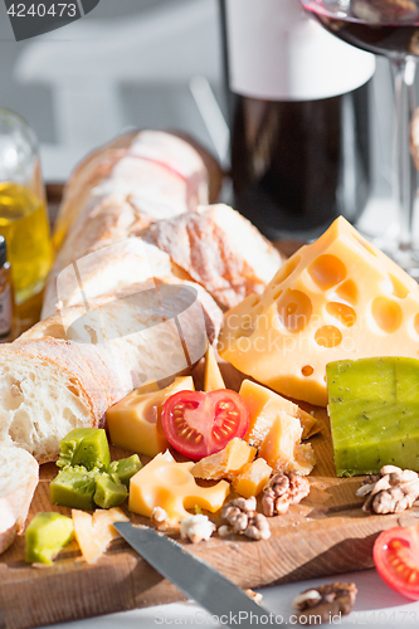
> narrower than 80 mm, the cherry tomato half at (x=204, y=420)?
Yep.
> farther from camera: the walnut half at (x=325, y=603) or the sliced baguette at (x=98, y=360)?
sliced baguette
